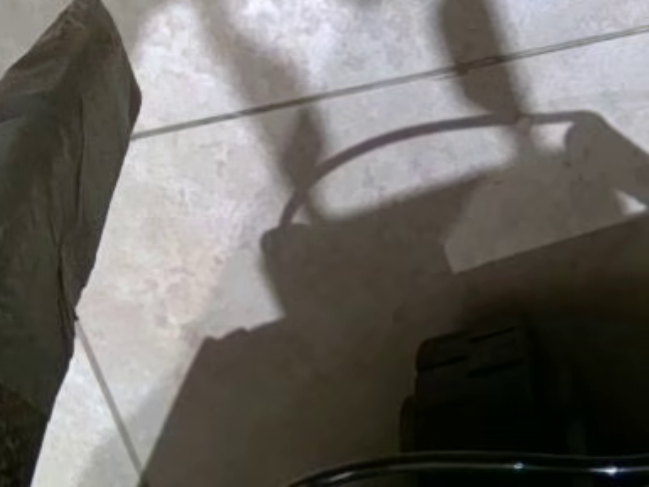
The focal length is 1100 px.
Seen from the camera, the spot at pixel column 194, row 374 lies further off than the spot at pixel column 309, row 31 by about 0.09 m.
The spot at pixel column 604, row 255 appears at a camera distance of 0.56 m.
The distance separating the spot at pixel column 194, row 374 and the spot at pixel column 624, row 108 is roughly 0.27 m.
The distance of the spot at pixel column 648, row 297 from the spot at pixel column 611, row 2 is about 0.16 m.
The spot at pixel column 604, row 255 and the spot at pixel column 309, row 31 sit about 0.19 m from each other.
The estimated depth of the spot at pixel column 611, row 2 from the camera is 0.50 m.
Looking through the camera, the spot at pixel column 624, row 108 is about 0.53 m away.
The z-distance from the camera to the spot at pixel column 648, row 297 is 0.57 m.
